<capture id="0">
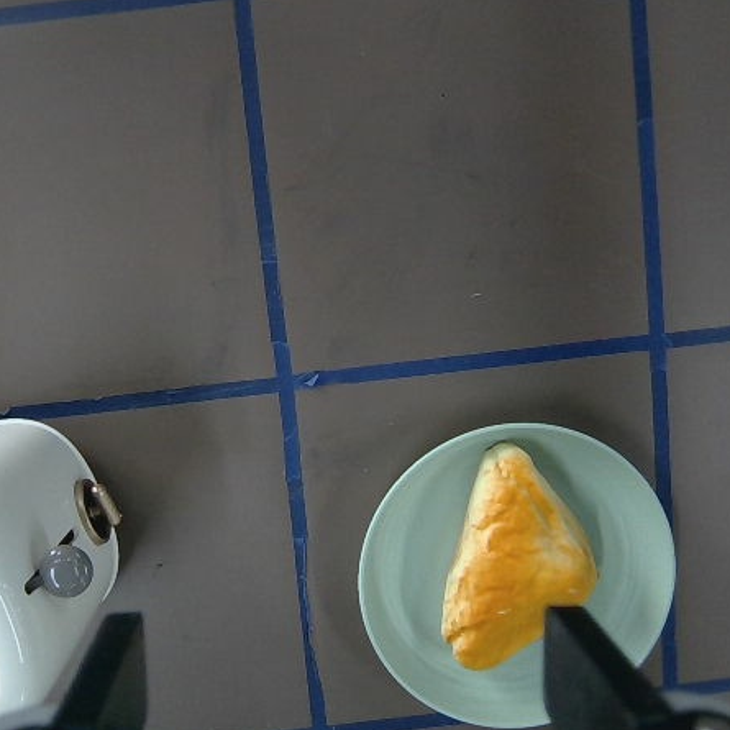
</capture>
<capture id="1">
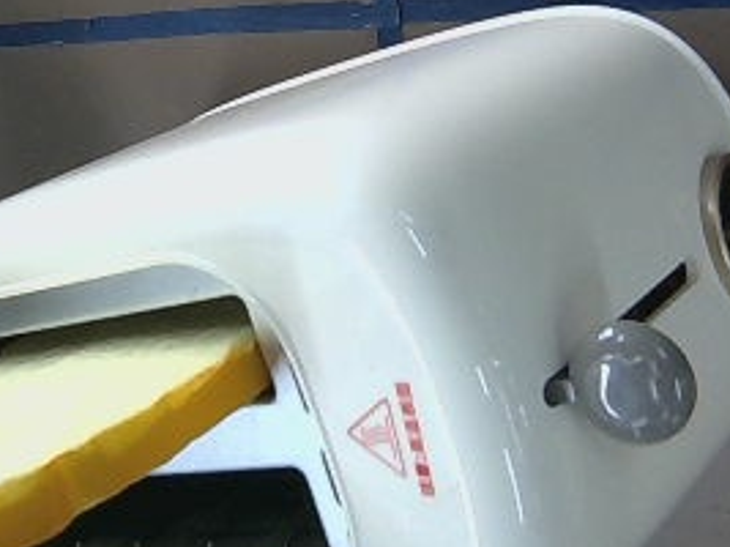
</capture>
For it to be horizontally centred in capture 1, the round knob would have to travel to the left.
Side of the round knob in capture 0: left.
